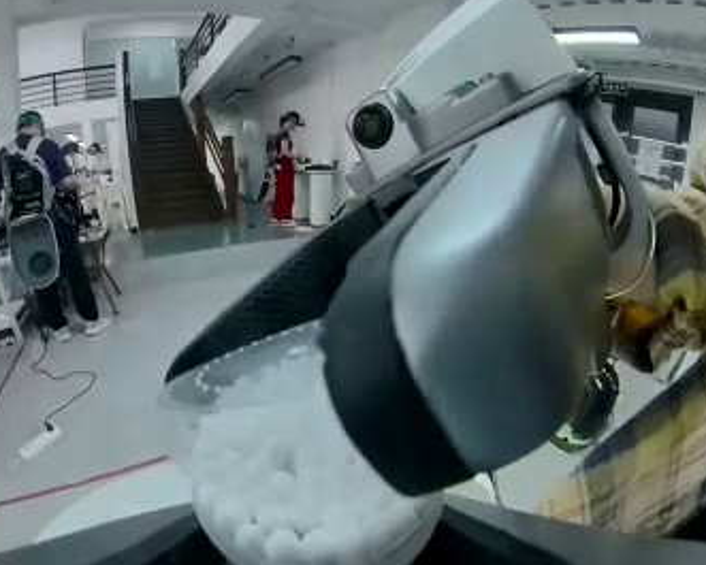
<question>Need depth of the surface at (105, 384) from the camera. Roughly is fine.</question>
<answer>1.4 m</answer>
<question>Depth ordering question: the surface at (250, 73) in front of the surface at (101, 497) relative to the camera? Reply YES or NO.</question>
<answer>NO</answer>
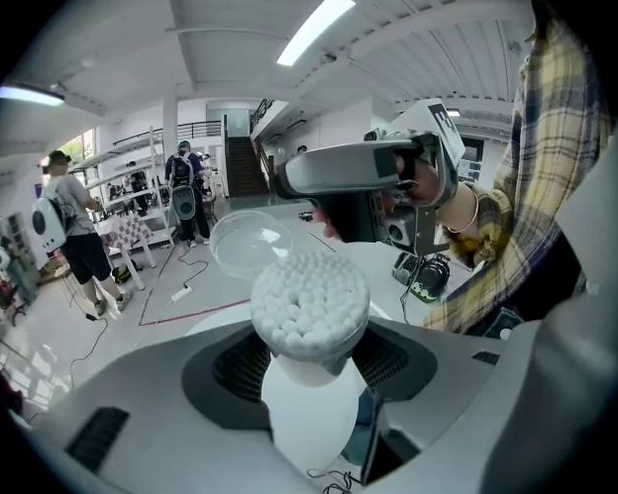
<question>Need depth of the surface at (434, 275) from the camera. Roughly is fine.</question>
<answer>1.2 m</answer>
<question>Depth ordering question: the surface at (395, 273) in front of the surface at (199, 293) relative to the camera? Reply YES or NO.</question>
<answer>NO</answer>
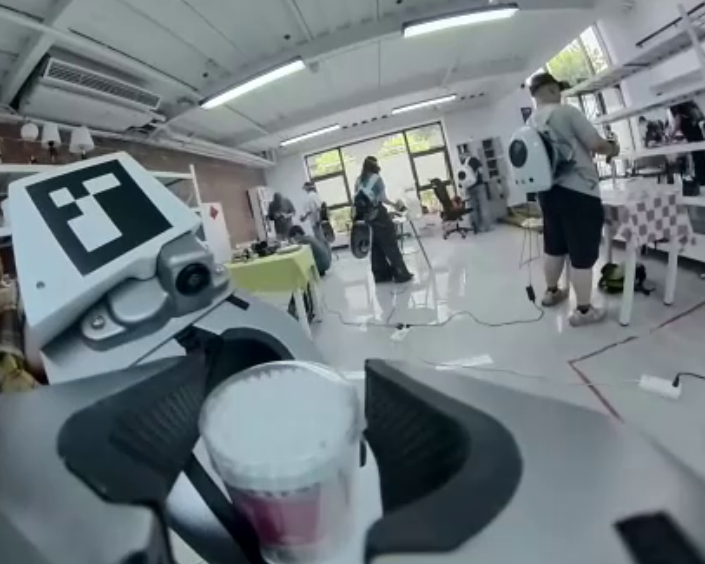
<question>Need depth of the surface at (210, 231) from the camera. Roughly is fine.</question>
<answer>2.8 m</answer>
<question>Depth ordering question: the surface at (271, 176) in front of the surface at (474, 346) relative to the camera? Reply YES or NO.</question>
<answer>NO</answer>
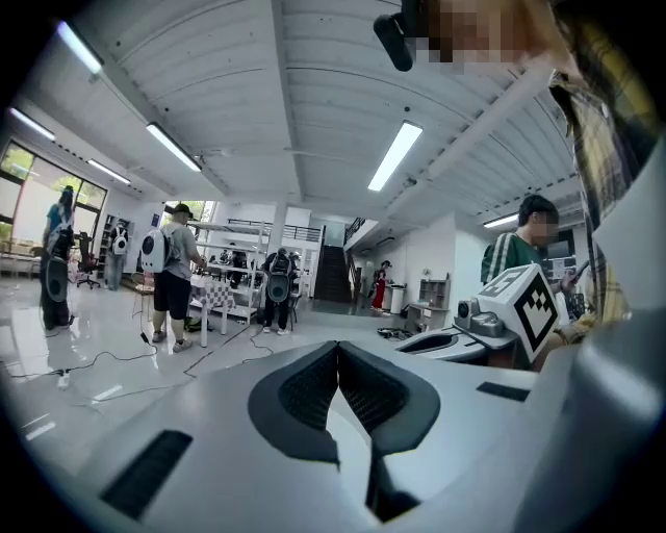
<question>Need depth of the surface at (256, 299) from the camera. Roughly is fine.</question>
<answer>3.2 m</answer>
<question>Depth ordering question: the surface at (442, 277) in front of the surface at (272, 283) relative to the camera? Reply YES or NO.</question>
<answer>NO</answer>
